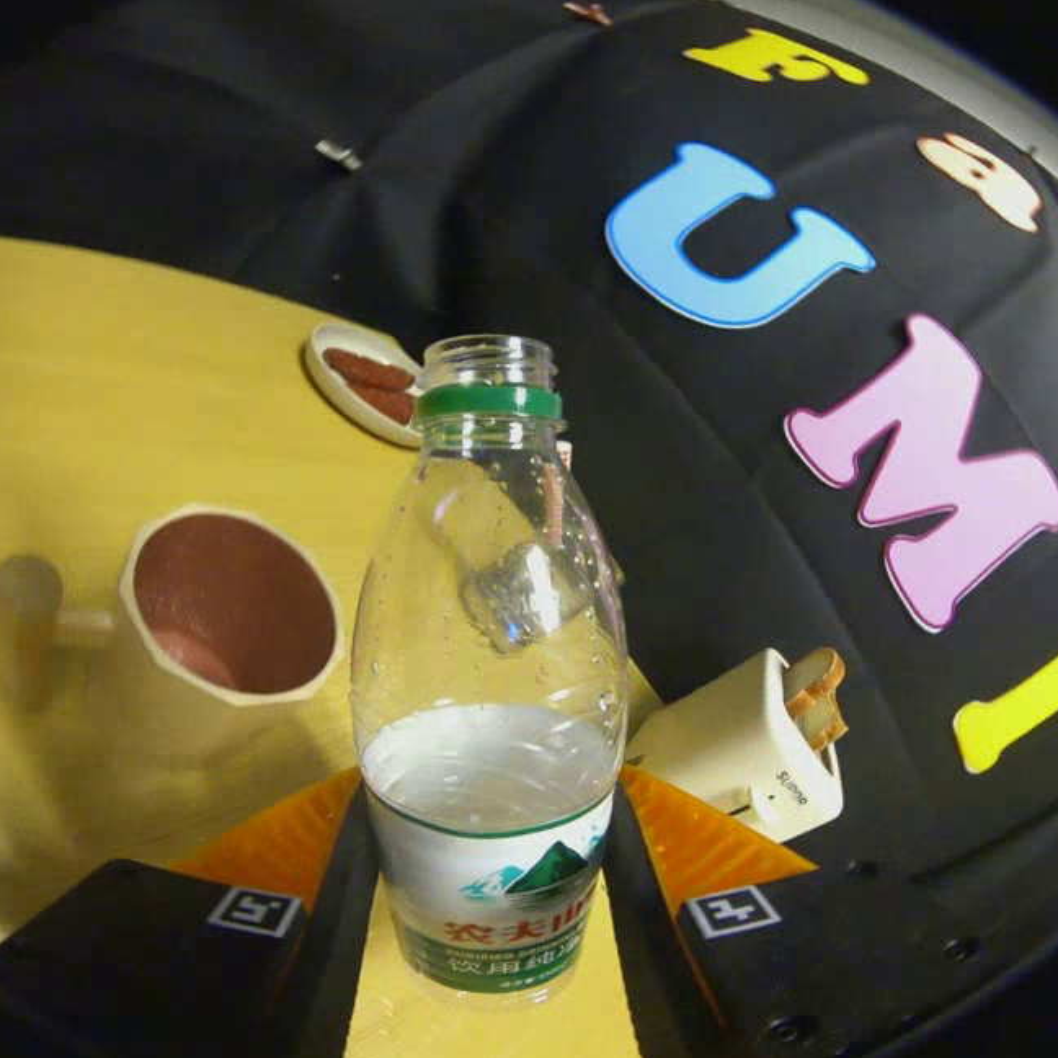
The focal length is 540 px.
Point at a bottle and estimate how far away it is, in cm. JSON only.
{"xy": [487, 627], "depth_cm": 9.8}
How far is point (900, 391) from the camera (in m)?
0.464
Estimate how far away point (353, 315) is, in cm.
80.9
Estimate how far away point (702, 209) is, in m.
0.531
